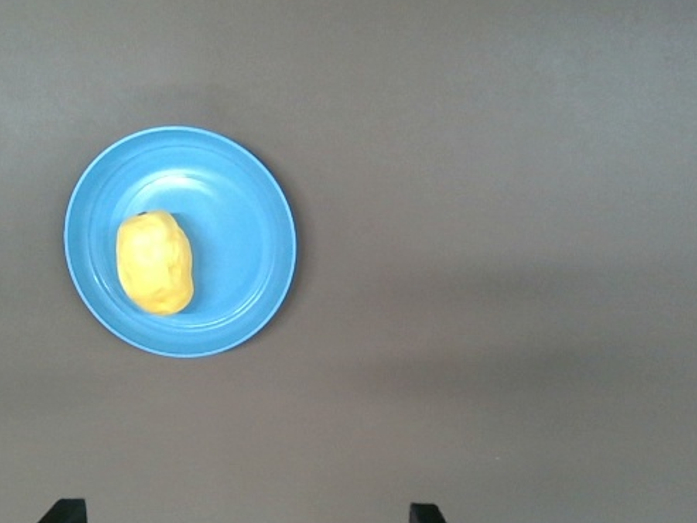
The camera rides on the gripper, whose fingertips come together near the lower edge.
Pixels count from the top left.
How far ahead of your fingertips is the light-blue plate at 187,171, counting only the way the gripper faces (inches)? Close to 12.8 inches.
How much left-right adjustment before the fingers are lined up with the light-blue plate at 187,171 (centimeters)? Something like 7.3 centimeters to the left.
